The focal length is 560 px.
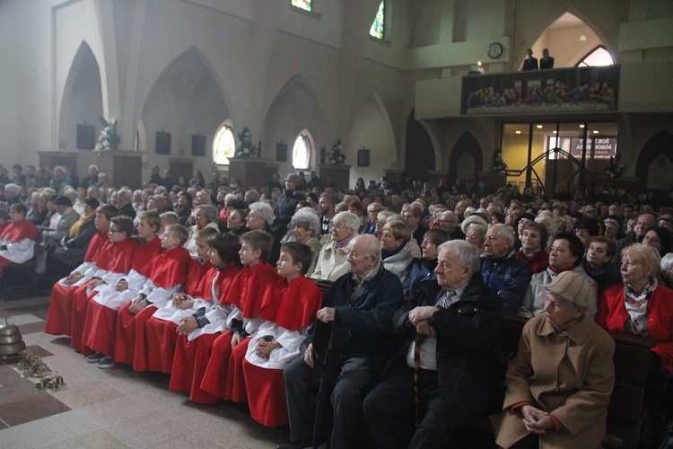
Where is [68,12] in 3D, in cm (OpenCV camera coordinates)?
(-743, -589, 1552)

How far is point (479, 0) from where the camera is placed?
21.3 meters

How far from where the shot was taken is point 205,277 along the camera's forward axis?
498 centimetres

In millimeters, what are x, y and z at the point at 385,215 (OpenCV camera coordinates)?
(541, -94, 6191)

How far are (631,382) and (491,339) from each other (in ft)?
2.95

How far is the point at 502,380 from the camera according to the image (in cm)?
334

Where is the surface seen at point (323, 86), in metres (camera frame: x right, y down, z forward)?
(-0.45, -4.78, 19.41)

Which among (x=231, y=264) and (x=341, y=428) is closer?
(x=341, y=428)

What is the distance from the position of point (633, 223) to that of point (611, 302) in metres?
3.77

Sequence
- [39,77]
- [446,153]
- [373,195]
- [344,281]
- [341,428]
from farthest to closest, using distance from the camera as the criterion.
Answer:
[446,153] > [39,77] > [373,195] > [344,281] > [341,428]

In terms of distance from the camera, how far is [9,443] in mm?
3842

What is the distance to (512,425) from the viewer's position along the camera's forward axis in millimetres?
2971

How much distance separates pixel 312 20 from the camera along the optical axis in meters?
18.4

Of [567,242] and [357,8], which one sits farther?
[357,8]

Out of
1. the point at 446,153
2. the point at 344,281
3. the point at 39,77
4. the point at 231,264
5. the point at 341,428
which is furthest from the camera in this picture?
the point at 446,153

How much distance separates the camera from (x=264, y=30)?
16.6 metres

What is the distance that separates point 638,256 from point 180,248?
3.81 m

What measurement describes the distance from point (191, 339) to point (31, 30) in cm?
1607

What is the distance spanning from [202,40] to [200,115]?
6.32 metres

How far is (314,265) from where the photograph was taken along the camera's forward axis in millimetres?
5852

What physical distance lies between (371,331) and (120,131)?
12770 millimetres

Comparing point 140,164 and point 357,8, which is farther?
point 357,8

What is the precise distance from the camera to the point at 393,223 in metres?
4.73
